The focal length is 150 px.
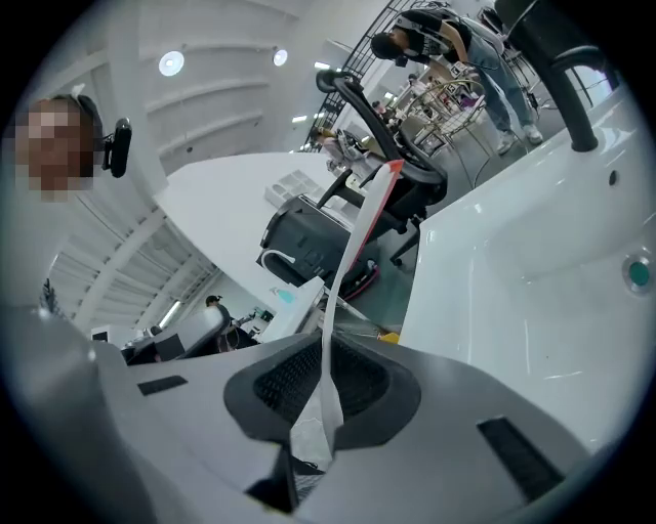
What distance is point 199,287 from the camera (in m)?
3.25

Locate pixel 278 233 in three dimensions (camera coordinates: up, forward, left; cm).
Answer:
(21.7, 128.9, 43.0)

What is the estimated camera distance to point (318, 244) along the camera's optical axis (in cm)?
124.5

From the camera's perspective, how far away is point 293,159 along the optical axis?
10.212 ft

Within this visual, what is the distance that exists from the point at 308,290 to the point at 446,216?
2.511 feet

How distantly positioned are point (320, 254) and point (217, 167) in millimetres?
2736

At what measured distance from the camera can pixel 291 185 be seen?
257.3cm

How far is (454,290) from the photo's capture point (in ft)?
0.55

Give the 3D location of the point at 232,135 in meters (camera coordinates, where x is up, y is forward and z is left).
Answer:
(3.907, 3.649, 3.032)

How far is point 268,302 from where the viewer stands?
138.1 cm

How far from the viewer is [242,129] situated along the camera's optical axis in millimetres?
3724

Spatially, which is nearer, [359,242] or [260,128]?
[359,242]

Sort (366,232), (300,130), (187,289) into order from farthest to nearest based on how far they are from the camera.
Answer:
(300,130) → (187,289) → (366,232)

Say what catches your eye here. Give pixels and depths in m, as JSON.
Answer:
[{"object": "squeegee", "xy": [355, 244], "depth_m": 0.106}]

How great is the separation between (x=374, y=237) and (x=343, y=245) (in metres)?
0.48

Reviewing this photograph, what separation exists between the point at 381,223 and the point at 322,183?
8.963 feet

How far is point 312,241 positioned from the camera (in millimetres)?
1241

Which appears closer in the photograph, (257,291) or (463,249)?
(463,249)
